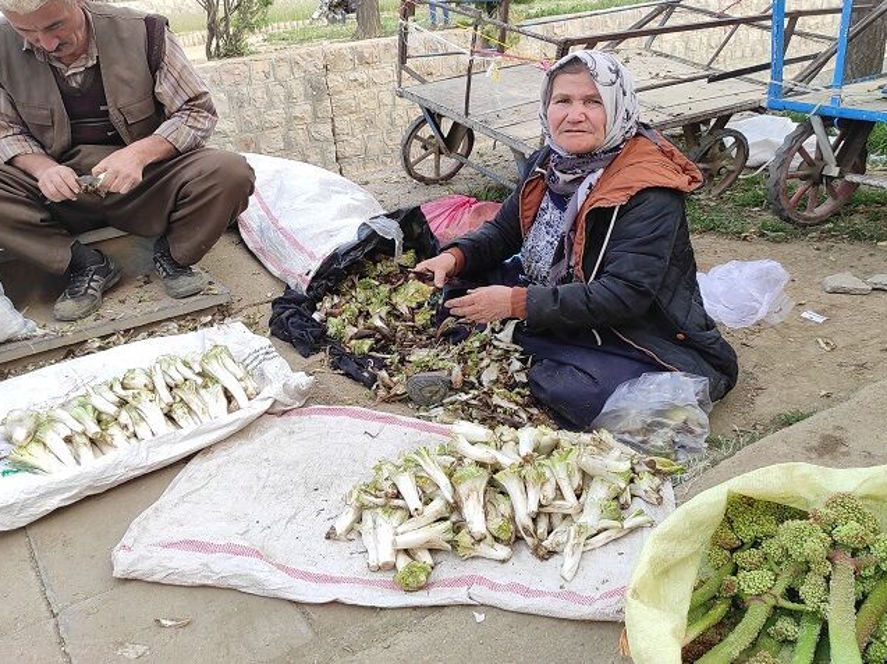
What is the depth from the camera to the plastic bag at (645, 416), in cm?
256.1
